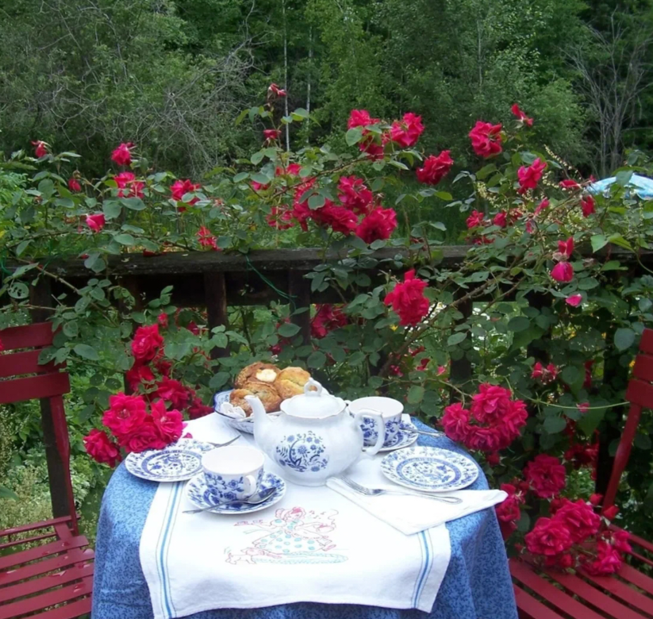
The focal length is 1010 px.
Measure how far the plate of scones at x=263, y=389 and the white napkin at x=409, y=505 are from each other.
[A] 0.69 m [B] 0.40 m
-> B
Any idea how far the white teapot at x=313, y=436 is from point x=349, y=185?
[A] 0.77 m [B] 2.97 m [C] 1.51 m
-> A
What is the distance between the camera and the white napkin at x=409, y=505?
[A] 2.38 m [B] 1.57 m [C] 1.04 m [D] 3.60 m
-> B
